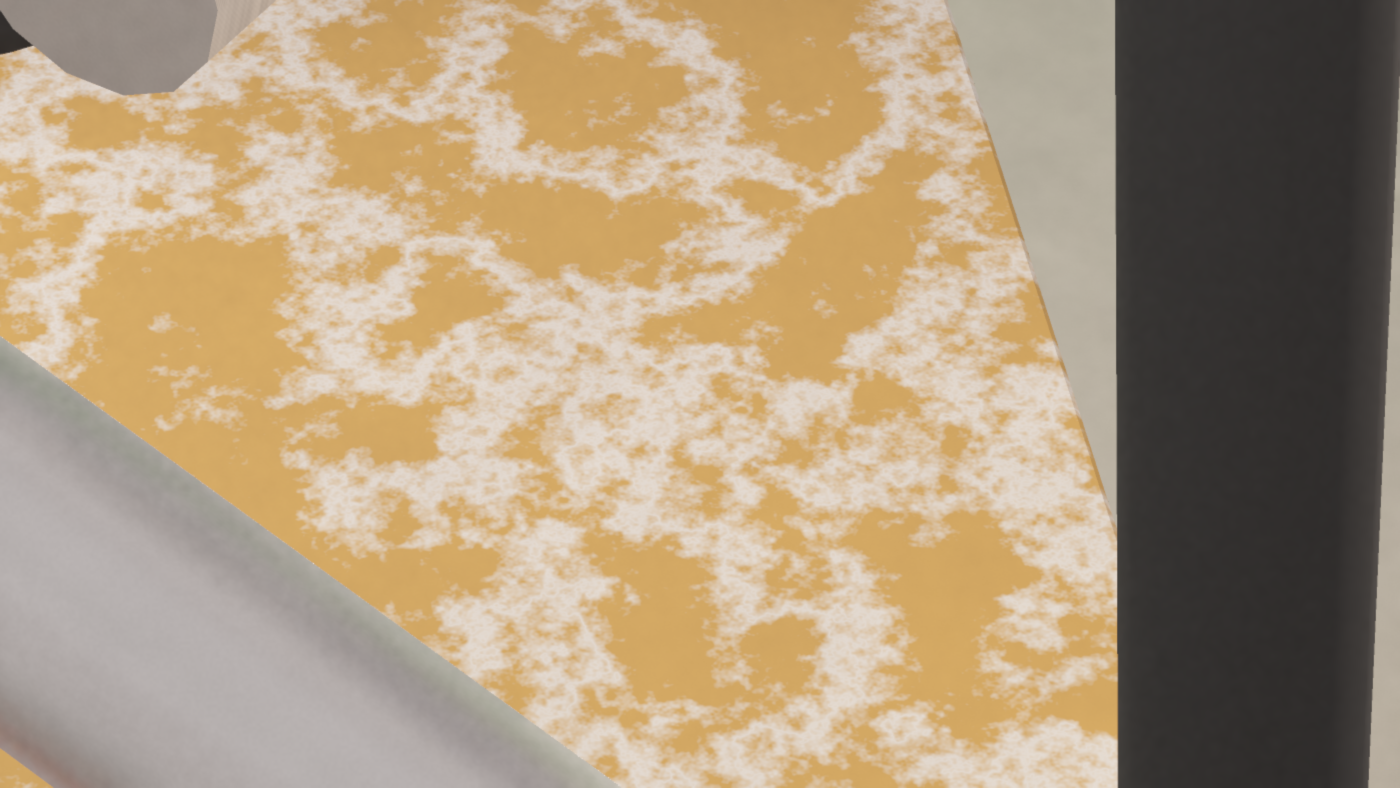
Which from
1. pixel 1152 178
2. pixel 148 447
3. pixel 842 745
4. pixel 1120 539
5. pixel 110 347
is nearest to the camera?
pixel 148 447

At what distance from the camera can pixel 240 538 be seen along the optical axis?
0.741m

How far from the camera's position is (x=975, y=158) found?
165.4 centimetres

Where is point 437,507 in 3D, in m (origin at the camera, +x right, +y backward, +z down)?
(-0.088, -1.507, 0.038)

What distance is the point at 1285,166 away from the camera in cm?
78.9

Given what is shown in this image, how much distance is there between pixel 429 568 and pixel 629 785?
0.118 metres

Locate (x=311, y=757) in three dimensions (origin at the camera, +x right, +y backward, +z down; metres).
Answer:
(-0.062, -0.723, 0.058)

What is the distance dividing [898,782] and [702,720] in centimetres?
6.7

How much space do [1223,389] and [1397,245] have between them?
6.037 feet

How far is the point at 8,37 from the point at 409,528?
542 mm

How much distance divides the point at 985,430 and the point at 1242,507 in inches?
27.69

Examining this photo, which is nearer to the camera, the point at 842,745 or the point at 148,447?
the point at 148,447

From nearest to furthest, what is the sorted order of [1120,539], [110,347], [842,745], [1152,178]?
[1152,178] < [1120,539] < [842,745] < [110,347]

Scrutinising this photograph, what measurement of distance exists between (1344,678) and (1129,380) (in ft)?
0.265

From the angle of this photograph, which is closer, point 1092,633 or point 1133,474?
point 1133,474

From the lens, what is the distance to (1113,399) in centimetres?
252.5

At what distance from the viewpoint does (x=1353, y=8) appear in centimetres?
77.3

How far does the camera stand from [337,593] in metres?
0.744

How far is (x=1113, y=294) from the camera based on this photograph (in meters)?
2.594

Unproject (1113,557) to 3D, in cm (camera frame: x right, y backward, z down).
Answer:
(13.7, -149.5, 5.4)

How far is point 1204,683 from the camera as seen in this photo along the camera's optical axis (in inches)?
34.18

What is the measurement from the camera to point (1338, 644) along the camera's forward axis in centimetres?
86.6

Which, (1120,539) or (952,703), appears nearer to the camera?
(1120,539)
